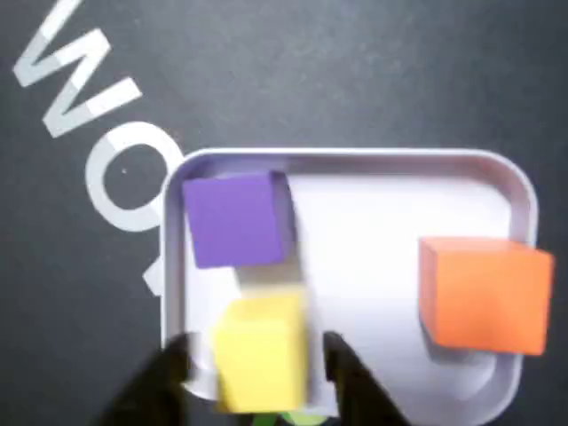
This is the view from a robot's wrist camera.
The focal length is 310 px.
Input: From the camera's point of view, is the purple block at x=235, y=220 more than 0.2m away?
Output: No
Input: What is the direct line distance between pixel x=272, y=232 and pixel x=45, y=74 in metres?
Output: 0.132
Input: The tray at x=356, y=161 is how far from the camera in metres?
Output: 0.122
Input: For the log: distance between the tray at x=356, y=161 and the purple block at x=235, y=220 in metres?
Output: 0.055
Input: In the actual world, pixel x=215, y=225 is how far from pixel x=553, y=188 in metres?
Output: 0.125
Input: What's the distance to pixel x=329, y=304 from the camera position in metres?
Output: 0.128
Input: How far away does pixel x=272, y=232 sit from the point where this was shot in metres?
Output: 0.100
